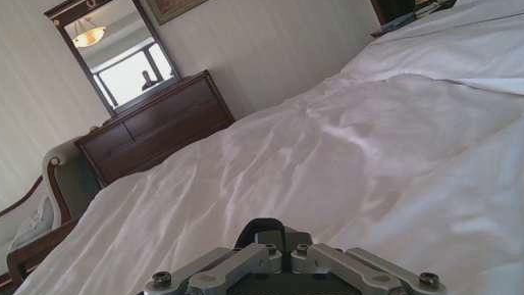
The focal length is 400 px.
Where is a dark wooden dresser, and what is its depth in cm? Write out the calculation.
Location: (190, 110)
Opposite edges: (91, 164), (219, 95)
Apparent size = sqrt((219 - 91)^2 + (164 - 95)^2) = 145 px
True size ≈ 111.1 cm
Depth = focal length * true size / apparent size = 400 * 111.1 / 145 = 306.5 cm
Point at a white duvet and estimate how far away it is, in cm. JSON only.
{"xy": [457, 180], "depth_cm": 45.3}
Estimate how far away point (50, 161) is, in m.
2.752
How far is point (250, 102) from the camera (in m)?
3.561
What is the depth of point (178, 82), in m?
3.224
